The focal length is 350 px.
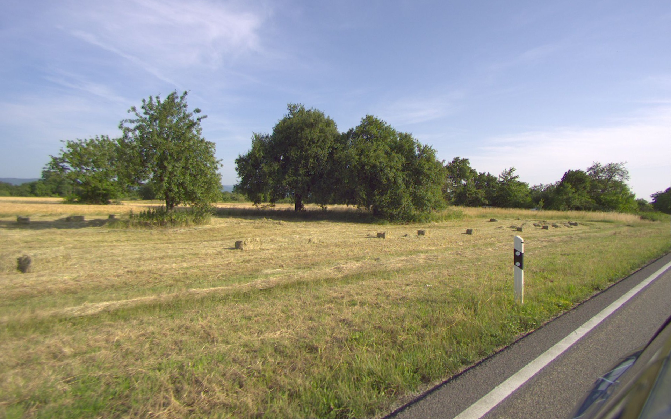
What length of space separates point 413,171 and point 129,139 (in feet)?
77.0

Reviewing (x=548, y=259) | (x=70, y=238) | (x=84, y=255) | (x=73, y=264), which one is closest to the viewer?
(x=73, y=264)

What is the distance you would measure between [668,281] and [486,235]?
47.9 feet

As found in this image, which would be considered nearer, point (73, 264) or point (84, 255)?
point (73, 264)

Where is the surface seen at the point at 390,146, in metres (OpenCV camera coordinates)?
(5.70, -5.46, 33.30)

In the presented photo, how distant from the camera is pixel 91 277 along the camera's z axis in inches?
308

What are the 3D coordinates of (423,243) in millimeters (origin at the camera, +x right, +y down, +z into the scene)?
(4341, 1694, 16242)

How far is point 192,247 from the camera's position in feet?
41.4

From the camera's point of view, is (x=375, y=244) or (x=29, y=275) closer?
(x=29, y=275)

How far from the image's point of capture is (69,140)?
174 ft

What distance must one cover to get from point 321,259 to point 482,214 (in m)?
43.6

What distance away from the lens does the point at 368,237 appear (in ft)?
57.0

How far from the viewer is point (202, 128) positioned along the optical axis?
21291 millimetres

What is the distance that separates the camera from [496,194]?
71.0 meters

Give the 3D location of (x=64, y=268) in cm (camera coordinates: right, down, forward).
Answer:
(-668, 151, 871)

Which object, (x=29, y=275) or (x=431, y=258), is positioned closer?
(x=29, y=275)

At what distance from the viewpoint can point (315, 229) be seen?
22.2 meters

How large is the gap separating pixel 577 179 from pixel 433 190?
153 ft

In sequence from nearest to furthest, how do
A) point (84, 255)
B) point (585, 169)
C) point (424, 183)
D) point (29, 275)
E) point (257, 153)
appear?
point (29, 275) < point (84, 255) < point (424, 183) < point (257, 153) < point (585, 169)

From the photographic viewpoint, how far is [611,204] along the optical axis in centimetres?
6301

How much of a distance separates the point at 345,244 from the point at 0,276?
35.0 feet

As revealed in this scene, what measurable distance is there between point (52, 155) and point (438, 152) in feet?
179

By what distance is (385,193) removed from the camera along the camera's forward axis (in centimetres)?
3116
